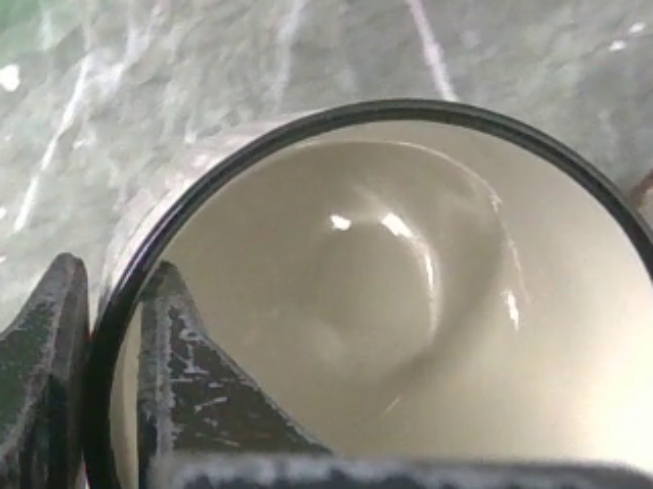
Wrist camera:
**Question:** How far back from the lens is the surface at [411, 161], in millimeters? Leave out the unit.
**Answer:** 152

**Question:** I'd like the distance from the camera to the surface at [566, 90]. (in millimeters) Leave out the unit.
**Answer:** 376

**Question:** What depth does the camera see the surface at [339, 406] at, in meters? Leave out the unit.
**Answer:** 0.171

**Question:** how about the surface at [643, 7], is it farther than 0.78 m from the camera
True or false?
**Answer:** False.

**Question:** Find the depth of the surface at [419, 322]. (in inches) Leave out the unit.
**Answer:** 6.7

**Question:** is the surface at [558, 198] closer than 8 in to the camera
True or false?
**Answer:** True.

